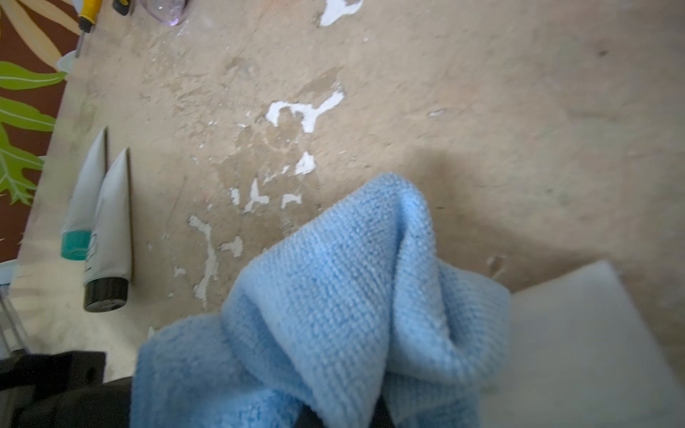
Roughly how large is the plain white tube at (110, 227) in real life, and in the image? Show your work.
Actual size ≈ 16.0 cm
Edges: (105, 311), (115, 159)
Apparent size = √((115 − 105)² + (311 − 159)²) = 152 px
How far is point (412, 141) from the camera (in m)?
0.121
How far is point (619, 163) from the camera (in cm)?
8.6
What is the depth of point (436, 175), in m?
0.114
